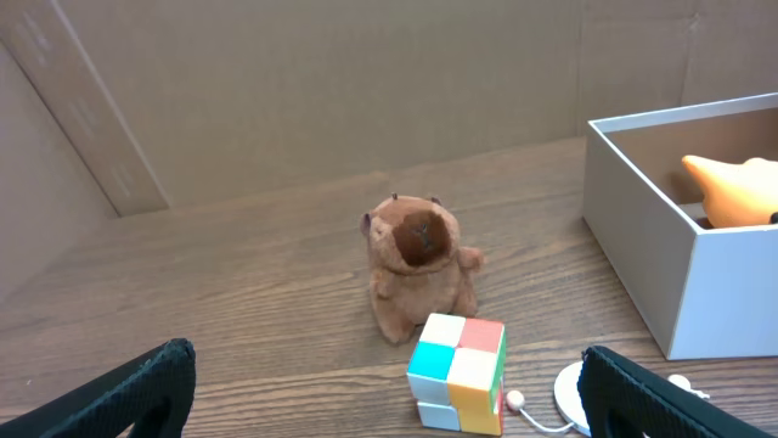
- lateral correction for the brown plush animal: right
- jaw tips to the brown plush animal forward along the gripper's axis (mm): 166
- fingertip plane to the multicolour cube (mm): 100
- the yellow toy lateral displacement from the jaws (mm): 277 right
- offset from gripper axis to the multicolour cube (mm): 40 right and 103 down
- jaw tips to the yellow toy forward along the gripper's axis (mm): 221
